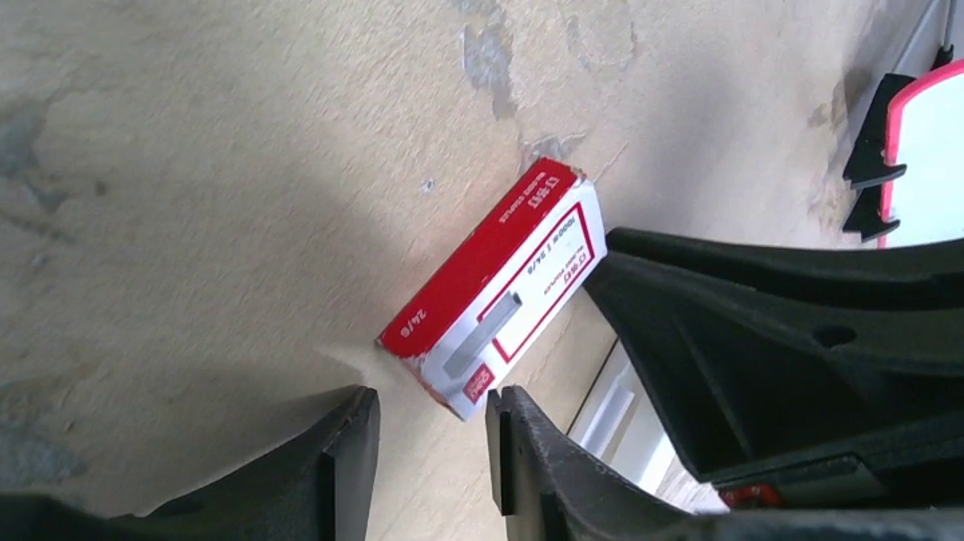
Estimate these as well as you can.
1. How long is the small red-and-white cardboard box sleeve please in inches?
2.7
